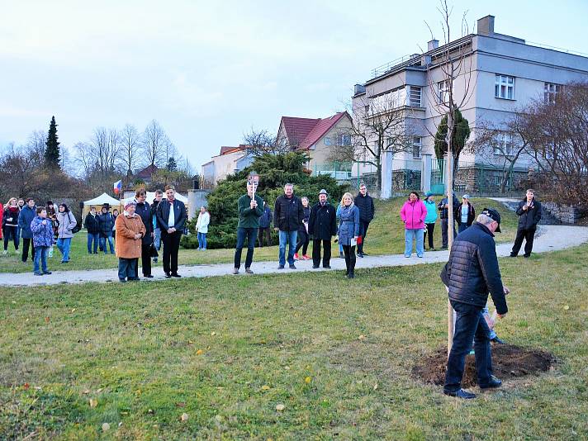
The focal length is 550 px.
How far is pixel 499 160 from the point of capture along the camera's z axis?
35567mm

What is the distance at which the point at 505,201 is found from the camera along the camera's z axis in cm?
2700

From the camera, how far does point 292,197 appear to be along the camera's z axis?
13016 millimetres

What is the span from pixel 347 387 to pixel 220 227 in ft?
61.6

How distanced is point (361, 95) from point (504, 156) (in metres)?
17.3

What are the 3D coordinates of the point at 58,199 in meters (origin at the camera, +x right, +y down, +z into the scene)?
(-20.67, -1.85, 48.35)

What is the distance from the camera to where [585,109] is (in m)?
23.8

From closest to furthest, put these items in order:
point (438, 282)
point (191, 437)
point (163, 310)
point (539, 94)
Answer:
point (191, 437) → point (163, 310) → point (438, 282) → point (539, 94)

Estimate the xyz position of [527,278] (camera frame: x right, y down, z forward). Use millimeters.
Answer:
(4557, 1137, 10839)

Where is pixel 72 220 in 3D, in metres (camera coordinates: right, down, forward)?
(-6.43, -0.01, 16.00)

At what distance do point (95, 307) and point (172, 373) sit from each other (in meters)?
3.65

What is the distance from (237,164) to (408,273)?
165ft

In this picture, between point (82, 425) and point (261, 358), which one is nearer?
point (82, 425)

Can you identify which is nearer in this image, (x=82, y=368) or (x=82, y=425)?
(x=82, y=425)

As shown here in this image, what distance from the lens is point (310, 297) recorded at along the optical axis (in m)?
9.64

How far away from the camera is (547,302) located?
8.87 metres

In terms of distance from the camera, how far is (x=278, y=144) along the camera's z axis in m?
44.9

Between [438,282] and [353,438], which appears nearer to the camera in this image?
[353,438]

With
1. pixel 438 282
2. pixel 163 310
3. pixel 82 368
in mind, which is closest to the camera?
pixel 82 368

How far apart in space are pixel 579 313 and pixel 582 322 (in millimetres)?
555

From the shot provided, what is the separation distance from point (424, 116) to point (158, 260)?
29.2 metres

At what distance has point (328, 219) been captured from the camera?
12.9 m

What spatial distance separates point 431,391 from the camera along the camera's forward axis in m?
5.32
